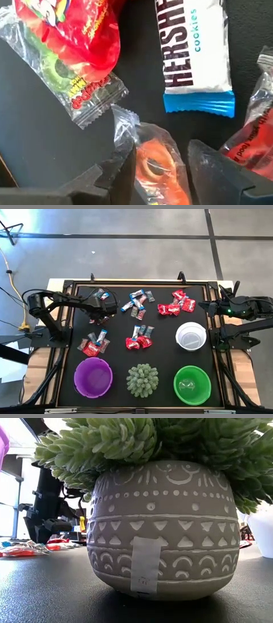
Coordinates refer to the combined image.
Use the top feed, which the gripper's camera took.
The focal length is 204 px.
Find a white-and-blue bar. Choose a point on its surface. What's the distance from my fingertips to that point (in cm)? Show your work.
Where the fingertips would meet: at (166, 149), depth ≈ 11.0 cm
White-and-blue bar: at (193, 52), depth ≈ 8.6 cm
Ahead = object depth - fingertip depth = 8.6 - 11.0 = -2.4 cm
Right of the fingertips ≈ 0.9 cm
Down from the fingertips ≈ -4.5 cm
Distance = √(ahead² + right² + down²) = √((-2.4)² + 0.9² + (-4.5)²) = 5.2 cm
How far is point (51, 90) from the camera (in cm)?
11.8
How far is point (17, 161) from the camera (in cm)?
15.6
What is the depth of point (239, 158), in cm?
9.4
